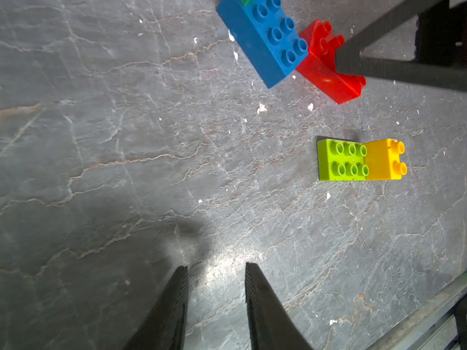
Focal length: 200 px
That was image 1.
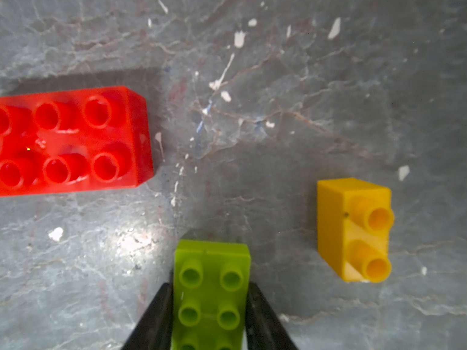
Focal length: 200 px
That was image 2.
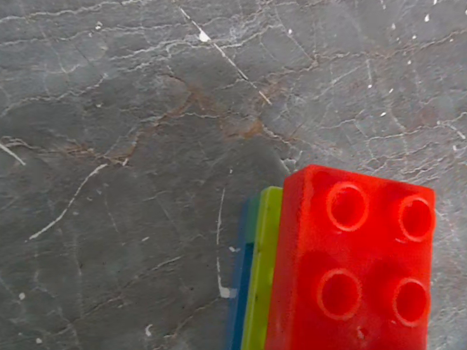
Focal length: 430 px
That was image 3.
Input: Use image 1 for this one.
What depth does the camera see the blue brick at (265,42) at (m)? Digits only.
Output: 0.127
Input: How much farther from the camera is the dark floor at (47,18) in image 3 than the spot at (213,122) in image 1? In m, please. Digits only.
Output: 0.047
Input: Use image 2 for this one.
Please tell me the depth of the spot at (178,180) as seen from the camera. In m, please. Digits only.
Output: 0.084
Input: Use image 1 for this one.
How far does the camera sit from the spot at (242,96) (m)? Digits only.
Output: 0.137
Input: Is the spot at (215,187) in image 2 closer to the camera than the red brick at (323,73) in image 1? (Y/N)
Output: Y
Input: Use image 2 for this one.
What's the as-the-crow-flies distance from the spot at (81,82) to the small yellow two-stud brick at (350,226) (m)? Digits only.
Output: 0.112
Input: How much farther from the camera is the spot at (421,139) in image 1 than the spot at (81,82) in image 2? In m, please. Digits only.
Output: 0.194
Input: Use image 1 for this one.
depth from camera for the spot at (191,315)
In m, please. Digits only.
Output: 0.109
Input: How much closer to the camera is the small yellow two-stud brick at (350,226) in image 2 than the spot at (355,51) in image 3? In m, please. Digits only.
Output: 0.113
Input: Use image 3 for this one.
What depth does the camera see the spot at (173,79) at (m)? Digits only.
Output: 0.174
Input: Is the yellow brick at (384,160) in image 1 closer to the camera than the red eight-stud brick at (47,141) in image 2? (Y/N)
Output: N
